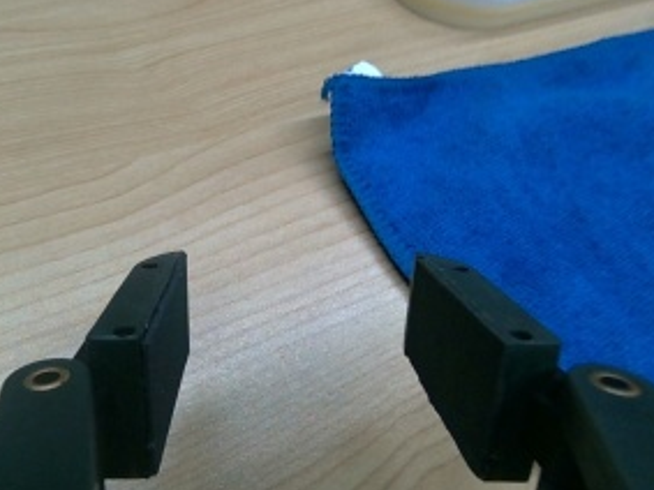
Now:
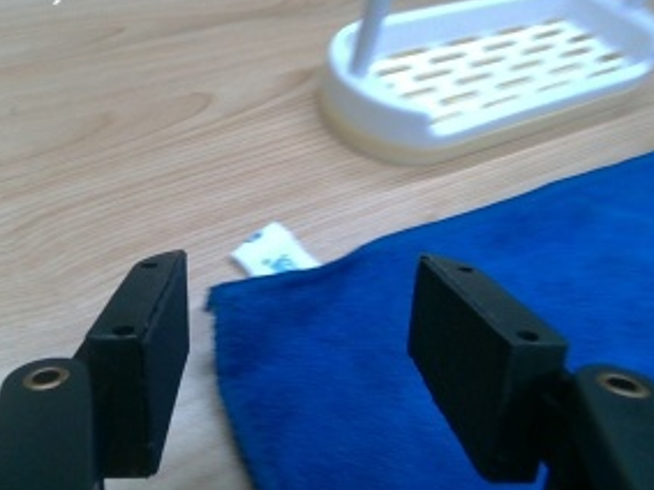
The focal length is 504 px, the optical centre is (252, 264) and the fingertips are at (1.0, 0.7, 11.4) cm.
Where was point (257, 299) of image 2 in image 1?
[362, 91]
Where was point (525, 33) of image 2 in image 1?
out of view
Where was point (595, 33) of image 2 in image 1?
out of view
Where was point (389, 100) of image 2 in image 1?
out of view
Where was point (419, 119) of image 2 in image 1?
out of view
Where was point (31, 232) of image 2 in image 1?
[159, 68]
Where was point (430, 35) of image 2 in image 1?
out of view
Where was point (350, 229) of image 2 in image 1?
[426, 71]
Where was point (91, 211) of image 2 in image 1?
[206, 55]
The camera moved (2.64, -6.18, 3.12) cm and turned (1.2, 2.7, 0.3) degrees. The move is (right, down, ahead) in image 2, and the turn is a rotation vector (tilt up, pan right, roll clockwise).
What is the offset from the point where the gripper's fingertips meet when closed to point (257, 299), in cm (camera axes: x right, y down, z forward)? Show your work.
In image 1: (362, 91)
Lens distortion: small
With the camera's turn undone = (362, 91) rotated by (-1.2, -2.7, -0.3) degrees = (336, 104)
Disparity in y = 104 - 299 = -195 px
Pixels from centre = 104 - 264 = -160 px
Depth = (focal length × move down - pixels from centre × move ahead) / disparity = (504 × (-6.18) - (-160) × 3.12) / (-195) = (-3114.72 - (-499.2)) / (-195) = -2615.52 / (-195) = 13.4 cm
Right of the camera = (x - centre x) × depth / focal length = (257 - 252) × 13.4 / 504 = 0.1 cm
Down from the camera = (y - centre y) × depth / focal length = (299 - 264) × 13.4 / 504 = 0.9 cm
From the fingertips = (right, down, depth) - fingertips = (0.1, 0.9, 13.4) - (1.0, 0.7, 11.4) = (-0.9, 0.2, 2.0) cm
Between the fingers? no
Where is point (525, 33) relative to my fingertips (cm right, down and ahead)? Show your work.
In image 1: out of view, so can't triangulate
Depth ≈ 24.4 cm
Right of the camera ≈ 13.4 cm
Down from the camera ≈ -11.3 cm
From the fingertips = (right, down, depth) - fingertips = (13.4, -11.3, 24.4) - (1.0, 0.7, 11.4) = (12.4, -12.0, 13.0) cm
Between the fingers? no
